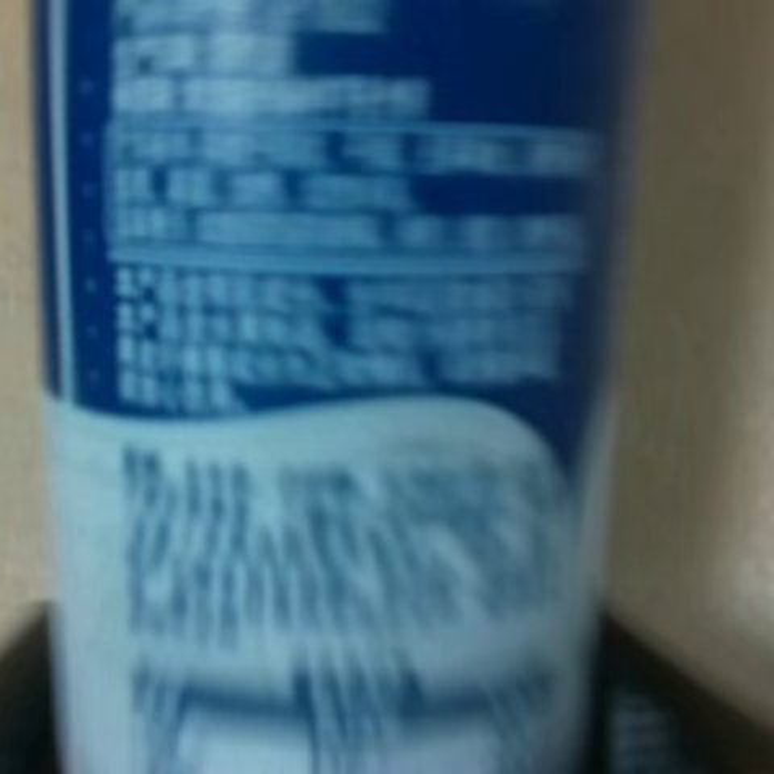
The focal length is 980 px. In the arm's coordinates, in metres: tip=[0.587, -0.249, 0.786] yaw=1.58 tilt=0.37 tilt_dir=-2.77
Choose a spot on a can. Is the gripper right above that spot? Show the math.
Can: pixel (328, 224)
Going straight down, the gripper lands at: (295, 581)
Error right in the picture ~ 0.006 m
Error up in the picture ~ 0.045 m
Picture right, in the arm's axes = (cos(yaw), sin(yaw)) = (cos(1.58), sin(1.58)) = (-0.009, 1.000)
Picture up, in the arm's axes = (-sin(yaw), cos(yaw)) = (-1.000, -0.009)
Move = error right * picture right + error up * picture up = 0.006 * (-0.009, 1.000) + 0.045 * (-1.000, -0.009) = (-0.045, 0.006) m
Target = tip + move = (0.587, -0.249) + (-0.045, 0.006) = (0.542, -0.243) m
Distance to move = sqrt((-0.045)**2 + 0.006**2) = 0.045 m
Lined up (within 0.02 m)? 0.045 >= 0.02, so no
